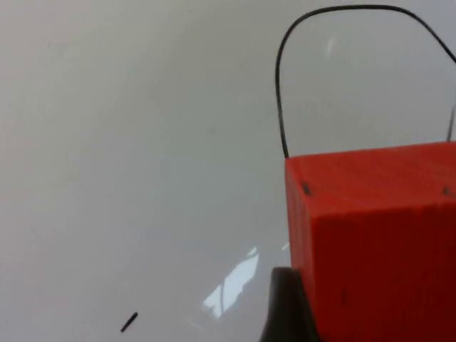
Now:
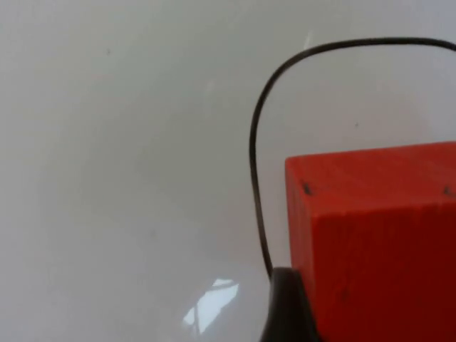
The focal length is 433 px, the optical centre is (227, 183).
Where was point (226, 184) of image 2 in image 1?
[260, 101]
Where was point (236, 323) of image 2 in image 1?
[263, 197]
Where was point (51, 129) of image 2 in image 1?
[150, 63]
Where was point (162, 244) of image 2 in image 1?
[217, 141]
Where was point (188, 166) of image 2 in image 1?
[235, 89]
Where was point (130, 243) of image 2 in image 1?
[196, 140]
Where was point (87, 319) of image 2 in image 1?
[166, 190]
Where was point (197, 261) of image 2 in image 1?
[238, 153]
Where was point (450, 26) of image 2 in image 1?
out of view
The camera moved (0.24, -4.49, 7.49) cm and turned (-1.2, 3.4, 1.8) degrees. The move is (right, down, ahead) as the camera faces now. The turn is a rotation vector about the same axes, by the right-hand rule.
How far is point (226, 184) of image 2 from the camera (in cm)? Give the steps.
Same point in image 1: (260, 101)
Lens distortion: small
Without the rotation = (260, 101) rotated by (1.2, -3.4, -1.8) degrees = (232, 91)
Disparity in y = 91 - 184 = -93 px
Pixels from centre = 91 - 183 = -92 px
Depth = (focal length * move down - pixels from centre * move ahead) / disparity = (433 * (-4.49) - (-92) * 7.49) / (-93) = (-1944.17 - (-689.08)) / (-93) = -1255.09 / (-93) = 13.5 cm
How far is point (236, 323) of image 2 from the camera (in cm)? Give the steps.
Same point in image 1: (263, 197)
Lens distortion: small
Without the rotation = (263, 197) rotated by (1.2, -3.4, -1.8) degrees = (237, 187)
Disparity in y = 187 - 323 = -136 px
Pixels from centre = 187 - 183 = 4 px
Depth = (focal length * move down - pixels from centre * move ahead) / disparity = (433 * (-4.49) - 4 * 7.49) / (-136) = (-1944.17 - 29.96) / (-136) = -1974.13 / (-136) = 14.5 cm
